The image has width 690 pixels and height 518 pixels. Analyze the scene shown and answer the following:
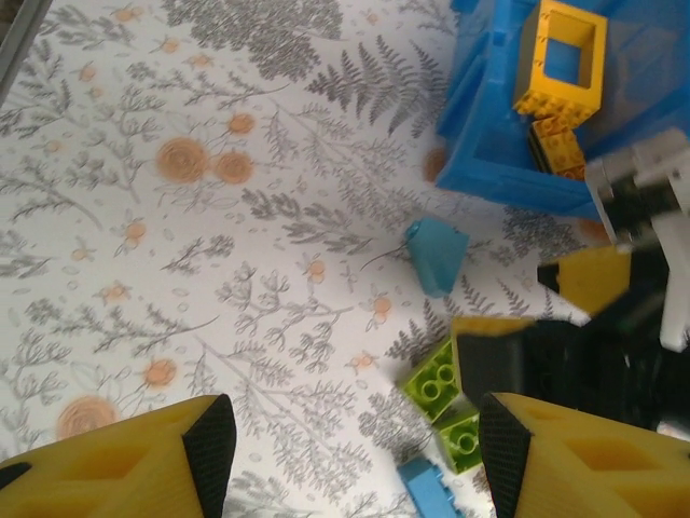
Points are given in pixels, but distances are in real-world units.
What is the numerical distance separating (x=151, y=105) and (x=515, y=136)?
0.311 metres

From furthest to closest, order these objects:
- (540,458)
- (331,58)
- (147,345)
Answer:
(331,58), (147,345), (540,458)

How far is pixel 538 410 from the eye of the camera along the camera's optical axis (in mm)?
80

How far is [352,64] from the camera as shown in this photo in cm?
37.1

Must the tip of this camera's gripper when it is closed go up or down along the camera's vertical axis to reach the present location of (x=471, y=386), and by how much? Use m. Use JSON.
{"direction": "down", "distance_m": 0.029}

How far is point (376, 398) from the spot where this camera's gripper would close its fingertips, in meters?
0.228

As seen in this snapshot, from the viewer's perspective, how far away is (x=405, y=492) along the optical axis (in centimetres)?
29.9

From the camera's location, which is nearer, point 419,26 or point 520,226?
point 520,226

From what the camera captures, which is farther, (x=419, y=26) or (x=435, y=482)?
(x=419, y=26)

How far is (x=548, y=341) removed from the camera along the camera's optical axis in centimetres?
16.7

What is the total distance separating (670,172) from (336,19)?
0.323 meters

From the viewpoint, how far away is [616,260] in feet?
0.778

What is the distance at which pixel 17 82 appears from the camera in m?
0.329

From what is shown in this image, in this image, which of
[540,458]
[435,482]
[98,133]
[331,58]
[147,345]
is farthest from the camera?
[331,58]

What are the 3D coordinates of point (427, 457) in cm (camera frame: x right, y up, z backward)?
(5.8, -14.4, -30.6)

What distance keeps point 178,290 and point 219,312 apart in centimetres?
3.4

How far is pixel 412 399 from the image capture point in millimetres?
292

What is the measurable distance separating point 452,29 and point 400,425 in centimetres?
35.5

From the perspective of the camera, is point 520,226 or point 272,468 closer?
point 272,468

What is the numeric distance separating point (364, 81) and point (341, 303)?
0.197 m

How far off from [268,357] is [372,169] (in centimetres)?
17.2

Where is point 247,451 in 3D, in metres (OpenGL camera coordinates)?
(-0.071, -0.134, -0.291)

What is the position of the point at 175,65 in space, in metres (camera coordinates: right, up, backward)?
(-0.145, 0.163, -0.349)

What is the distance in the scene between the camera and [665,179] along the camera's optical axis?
0.146m

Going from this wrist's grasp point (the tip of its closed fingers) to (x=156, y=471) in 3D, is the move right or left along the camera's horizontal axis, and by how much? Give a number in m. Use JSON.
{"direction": "left", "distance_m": 0.030}

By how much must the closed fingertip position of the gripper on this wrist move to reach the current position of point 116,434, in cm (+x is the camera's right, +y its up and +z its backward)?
(-4.2, 0.4, 2.2)

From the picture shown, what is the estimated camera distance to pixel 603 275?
246mm
